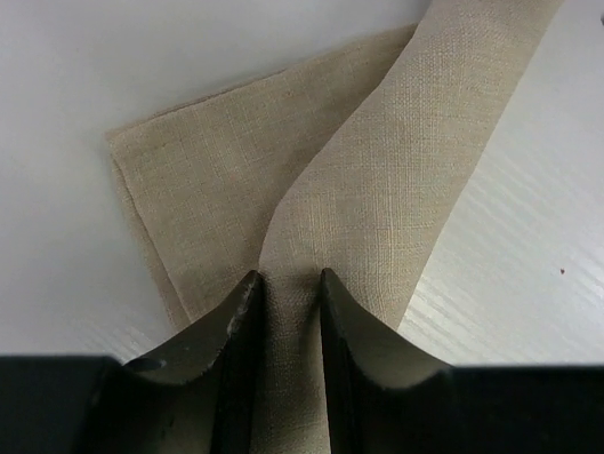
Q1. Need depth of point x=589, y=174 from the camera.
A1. Approximately 196 mm.

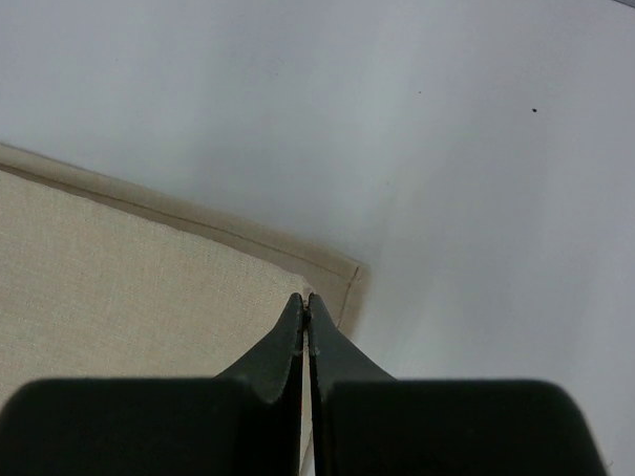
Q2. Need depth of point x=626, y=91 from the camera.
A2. Approximately 252 mm.

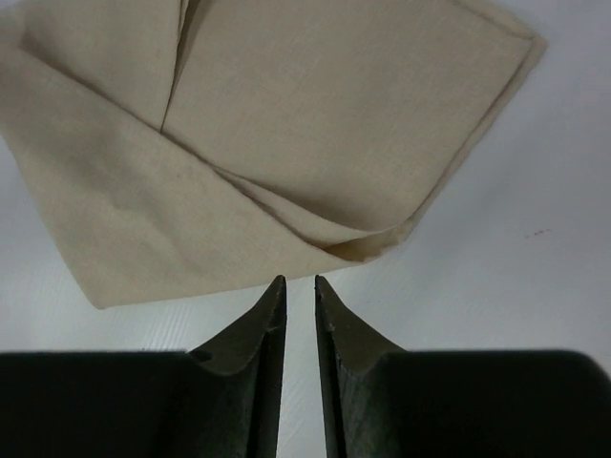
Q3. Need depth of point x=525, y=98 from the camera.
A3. Approximately 206 mm.

